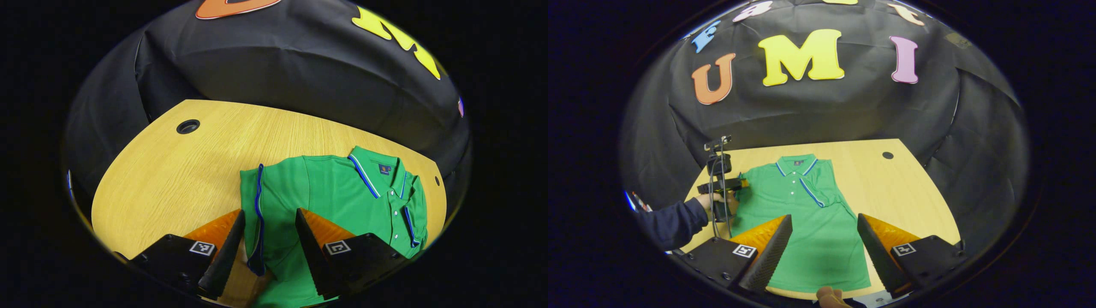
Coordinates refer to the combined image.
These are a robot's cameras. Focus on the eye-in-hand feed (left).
(1) Measure the straight-line distance from the wooden table seen at (171, 179) to pixel (175, 109). [cm] Roughly is fine.
Solution: approximately 27 cm
(2) Distance of the green polo shirt seen at (342, 193) from the lens? [cm] Roughly is fine.
Solution: approximately 16 cm
(3) camera to the wooden table seen at (171, 179) distance pls
[cm] Roughly is fine.
Solution: approximately 15 cm
(4) I want to know how far pixel (297, 177) is from the camera. [cm] Roughly is fine.
Solution: approximately 18 cm
(5) Depth reading at pixel (332, 113)? [cm] Roughly is fine.
Solution: approximately 31 cm
(6) Is it the case that pixel (296, 197) is closer to the camera than pixel (294, 101)? Return a boolean.
Solution: true
(7) Tell me the distance between the green polo shirt seen at (342, 193) and pixel (258, 117). [cm] Roughly is fine.
Solution: approximately 23 cm
(8) how far away is pixel (317, 102) from the camera in this shot
[cm] Roughly is fine.
Solution: approximately 29 cm
